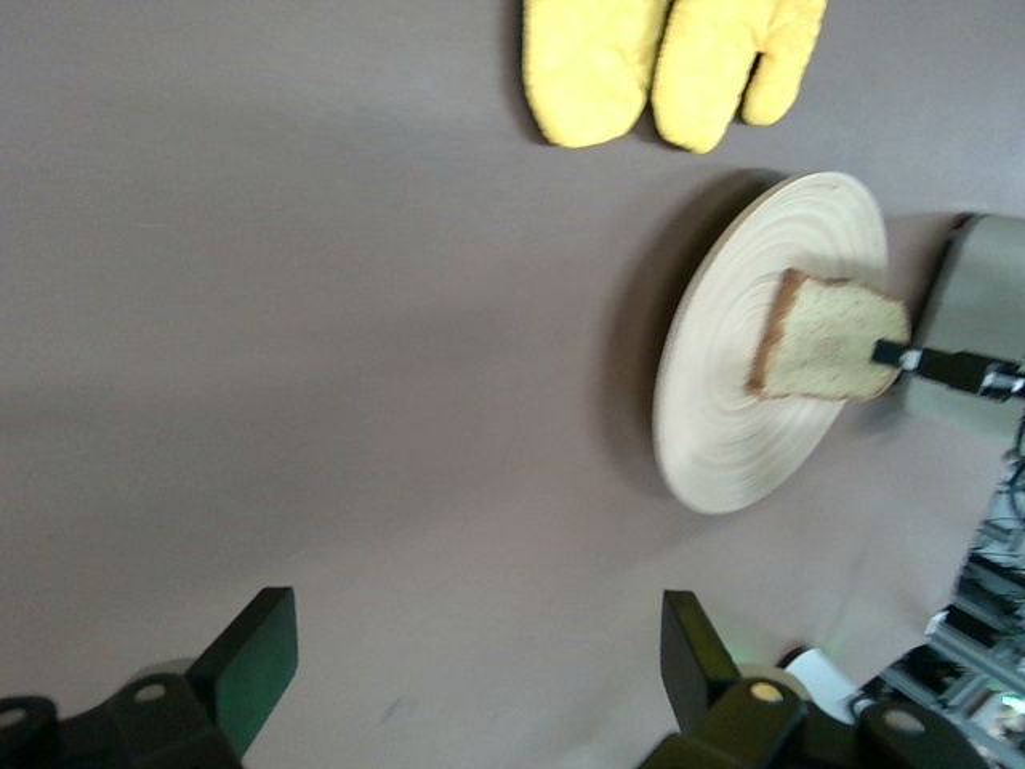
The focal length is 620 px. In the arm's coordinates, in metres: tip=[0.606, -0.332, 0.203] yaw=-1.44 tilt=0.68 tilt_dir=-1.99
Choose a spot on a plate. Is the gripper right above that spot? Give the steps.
Plate: at (721, 417)
Going straight down, the gripper lands at: (265, 379)
Offset right in the picture: about 0.365 m
Offset up in the picture: about -0.127 m
Picture right, in the arm's axes = (cos(yaw), sin(yaw)) = (cos(-1.44), sin(-1.44)) = (0.130, -0.991)
Picture up, in the arm's axes = (-sin(yaw), cos(yaw)) = (0.991, 0.130)
Move = offset right * picture right + offset up * picture up = 0.365 * (0.130, -0.991) + (-0.127) * (0.991, 0.130) = (-0.078, -0.378) m
New position = tip + move = (0.606, -0.332) + (-0.078, -0.378) = (0.528, -0.710) m
Length of the move = sqrt((-0.078)^2 + (-0.378)^2) = 0.386 m
Lined up (within 0.02 m)? 0.386 >= 0.02, so no
